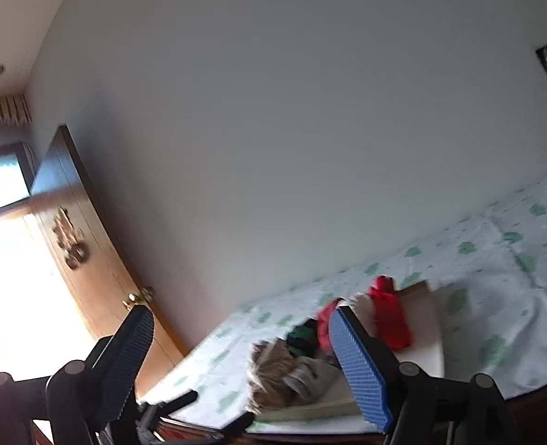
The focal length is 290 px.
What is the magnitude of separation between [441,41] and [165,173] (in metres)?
1.03

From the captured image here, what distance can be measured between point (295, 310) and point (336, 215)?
0.951ft

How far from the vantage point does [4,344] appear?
1095 millimetres

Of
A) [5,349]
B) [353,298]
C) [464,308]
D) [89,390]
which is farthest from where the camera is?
[5,349]

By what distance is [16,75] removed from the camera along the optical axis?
123.2 cm

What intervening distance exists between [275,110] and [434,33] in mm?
513

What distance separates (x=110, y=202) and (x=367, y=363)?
57.27 inches

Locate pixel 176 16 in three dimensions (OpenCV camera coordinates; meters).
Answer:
(-0.321, -0.750, 0.807)

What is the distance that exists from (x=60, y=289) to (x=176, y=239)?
1.15m

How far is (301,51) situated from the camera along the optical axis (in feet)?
2.30

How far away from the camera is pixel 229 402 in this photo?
0.48m

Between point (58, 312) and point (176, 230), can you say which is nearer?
point (176, 230)

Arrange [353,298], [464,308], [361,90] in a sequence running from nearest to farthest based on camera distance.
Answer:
[464,308] → [353,298] → [361,90]

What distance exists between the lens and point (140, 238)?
123.1cm

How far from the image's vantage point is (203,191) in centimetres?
99.7

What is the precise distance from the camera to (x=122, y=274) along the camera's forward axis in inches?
45.99

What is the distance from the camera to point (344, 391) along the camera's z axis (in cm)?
37.1

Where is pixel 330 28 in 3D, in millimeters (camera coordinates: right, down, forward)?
(168, -521, 645)

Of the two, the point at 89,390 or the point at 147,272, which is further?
the point at 147,272

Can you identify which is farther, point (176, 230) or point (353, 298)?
point (176, 230)

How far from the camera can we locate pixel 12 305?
4.052ft

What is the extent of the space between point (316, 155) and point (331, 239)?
0.812ft

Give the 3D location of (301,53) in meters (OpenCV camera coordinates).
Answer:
(0.089, -0.466, 0.705)
